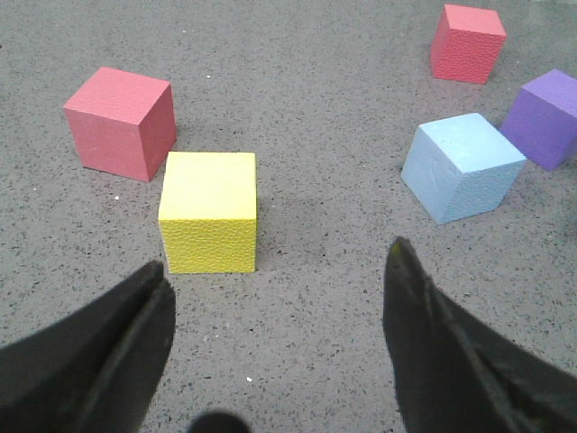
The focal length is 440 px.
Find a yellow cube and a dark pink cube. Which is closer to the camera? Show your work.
Yellow cube: at (207, 212), depth: about 27.4 cm
Dark pink cube: at (121, 113), depth: about 33.2 cm
Comparison: 27.4 < 33.2
Closer to the camera: yellow cube
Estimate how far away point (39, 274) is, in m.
0.304
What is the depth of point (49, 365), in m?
0.067
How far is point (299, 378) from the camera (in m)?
0.269
